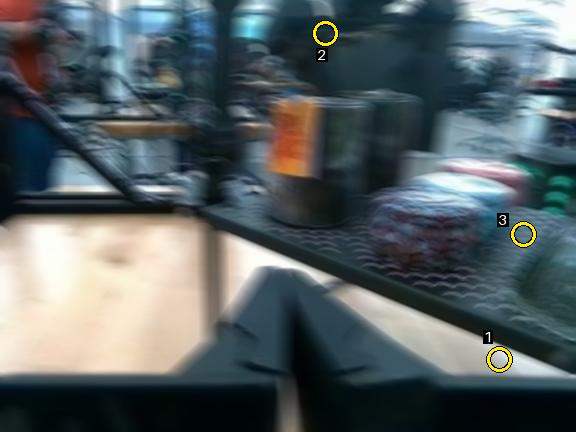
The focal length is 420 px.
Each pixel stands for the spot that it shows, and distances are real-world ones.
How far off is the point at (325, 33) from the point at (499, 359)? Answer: 34.3 centimetres.
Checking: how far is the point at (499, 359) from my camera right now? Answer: 41.0 centimetres.
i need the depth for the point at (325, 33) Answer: 39.3 centimetres.
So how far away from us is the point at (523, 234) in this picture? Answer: 34.2 centimetres.
